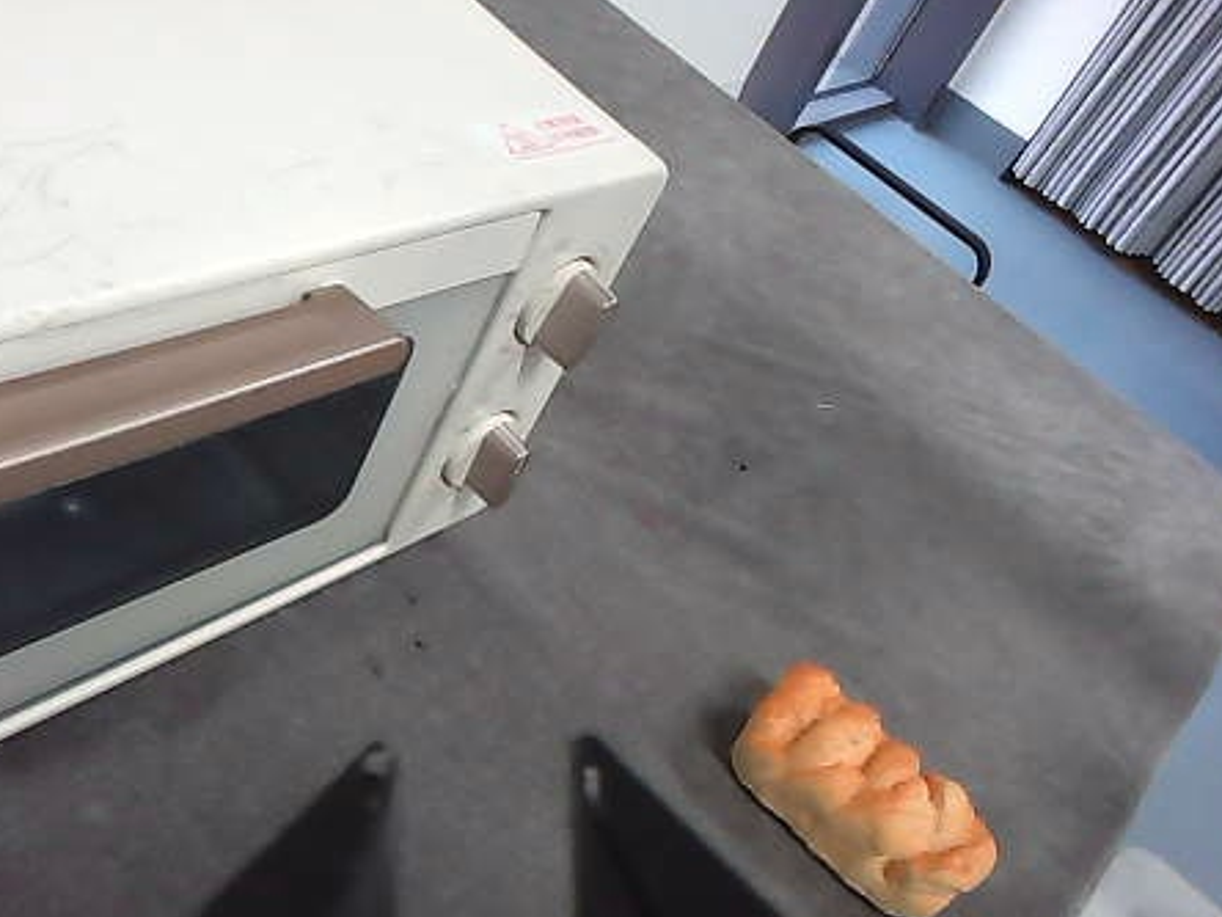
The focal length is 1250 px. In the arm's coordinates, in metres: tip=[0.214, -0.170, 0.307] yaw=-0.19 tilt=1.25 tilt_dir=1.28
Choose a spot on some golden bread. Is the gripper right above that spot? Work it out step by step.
Golden bread: at (862, 788)
Going straight down, the gripper lands: below the image
Error right in the image ≈ 0.227 m
Error up in the image ≈ 0.221 m
Image right, in the arm's axes = (cos(yaw), sin(yaw)) = (cos(-0.19), sin(-0.19)) = (0.982, -0.189)
Image up, in the arm's axes = (-sin(yaw), cos(yaw)) = (0.189, 0.982)
Move = error right * image right + error up * image up = 0.227 * (0.982, -0.189) + 0.221 * (0.189, 0.982) = (0.265, 0.174) m
Goal = tip + move = (0.214, -0.170) + (0.265, 0.174) = (0.479, 0.004) m
Distance to move = sqrt(0.265^2 + 0.174^2) = 0.317 m
Lined up (within 0.02 m)? 0.317 >= 0.02, so no
